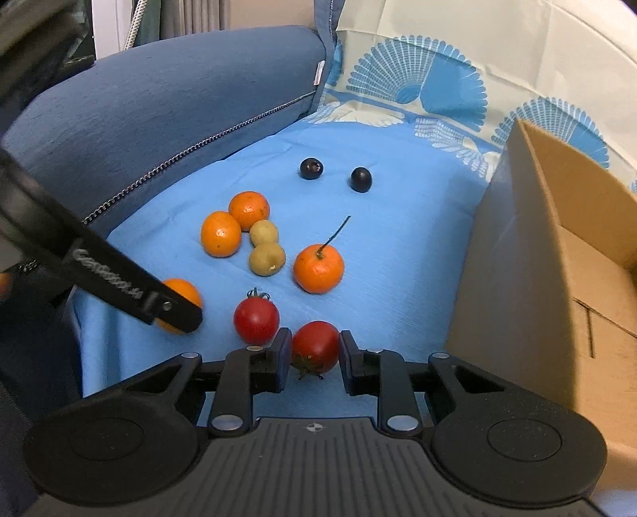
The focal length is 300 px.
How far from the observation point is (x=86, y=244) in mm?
76

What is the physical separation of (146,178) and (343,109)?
40.9cm

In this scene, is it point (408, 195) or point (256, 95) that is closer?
point (408, 195)

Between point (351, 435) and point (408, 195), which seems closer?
point (351, 435)

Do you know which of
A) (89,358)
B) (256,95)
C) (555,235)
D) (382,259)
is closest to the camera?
(555,235)

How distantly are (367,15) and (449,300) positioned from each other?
54.0 cm

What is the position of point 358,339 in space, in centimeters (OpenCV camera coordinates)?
(3.1, 5.3, 21.0)

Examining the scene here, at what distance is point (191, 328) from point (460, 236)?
0.915 feet

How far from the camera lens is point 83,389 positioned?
0.139 meters

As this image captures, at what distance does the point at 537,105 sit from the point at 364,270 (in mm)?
473

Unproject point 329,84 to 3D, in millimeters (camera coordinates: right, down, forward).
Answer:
(29, -370, 524)

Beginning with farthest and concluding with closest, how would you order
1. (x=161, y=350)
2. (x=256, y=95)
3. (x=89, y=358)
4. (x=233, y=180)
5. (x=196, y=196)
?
1. (x=256, y=95)
2. (x=233, y=180)
3. (x=196, y=196)
4. (x=161, y=350)
5. (x=89, y=358)

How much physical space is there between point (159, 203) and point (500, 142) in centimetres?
55.6

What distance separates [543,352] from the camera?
7.9cm

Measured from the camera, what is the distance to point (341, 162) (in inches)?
14.67

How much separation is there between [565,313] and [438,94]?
1.725 feet

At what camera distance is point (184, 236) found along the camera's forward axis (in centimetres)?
26.1

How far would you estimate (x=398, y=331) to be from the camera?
21.7 centimetres

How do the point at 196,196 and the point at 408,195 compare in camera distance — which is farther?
the point at 408,195

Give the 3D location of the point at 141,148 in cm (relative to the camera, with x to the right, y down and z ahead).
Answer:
(-17.6, -12.1, 24.8)

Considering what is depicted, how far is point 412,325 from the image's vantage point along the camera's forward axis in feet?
0.729

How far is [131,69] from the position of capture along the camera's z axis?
0.213 metres

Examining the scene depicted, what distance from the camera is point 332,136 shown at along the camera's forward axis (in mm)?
404
